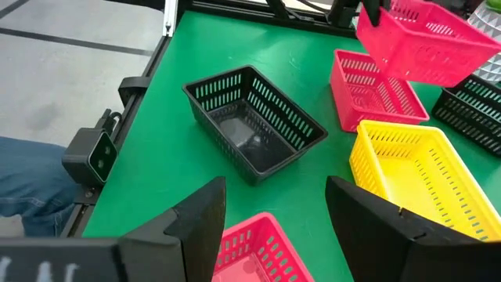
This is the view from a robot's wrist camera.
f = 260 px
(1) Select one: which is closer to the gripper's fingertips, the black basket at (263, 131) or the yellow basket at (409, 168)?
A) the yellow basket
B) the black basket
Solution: B
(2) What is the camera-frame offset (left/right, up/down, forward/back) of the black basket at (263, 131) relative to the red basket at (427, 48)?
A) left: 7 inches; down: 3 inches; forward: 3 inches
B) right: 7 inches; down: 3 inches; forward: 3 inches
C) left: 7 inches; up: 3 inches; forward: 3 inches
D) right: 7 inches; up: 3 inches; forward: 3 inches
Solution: A
